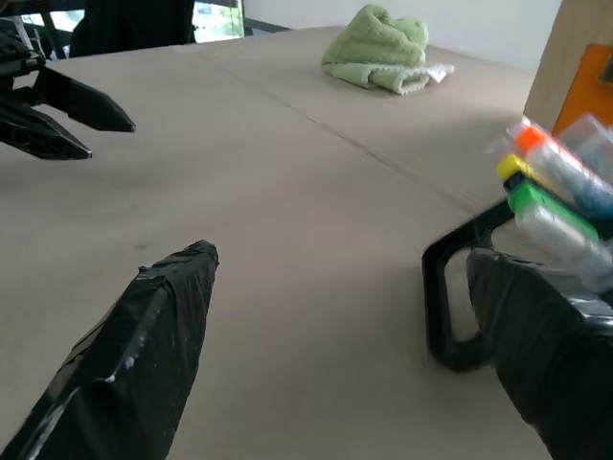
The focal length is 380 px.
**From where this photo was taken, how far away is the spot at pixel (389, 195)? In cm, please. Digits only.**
27.7

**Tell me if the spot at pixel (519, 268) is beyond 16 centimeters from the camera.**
nope

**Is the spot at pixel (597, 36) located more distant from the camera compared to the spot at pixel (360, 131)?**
nope

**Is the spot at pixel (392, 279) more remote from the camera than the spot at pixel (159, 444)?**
yep

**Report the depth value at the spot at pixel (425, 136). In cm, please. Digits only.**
35.6

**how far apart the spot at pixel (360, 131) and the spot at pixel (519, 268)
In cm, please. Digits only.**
30.8

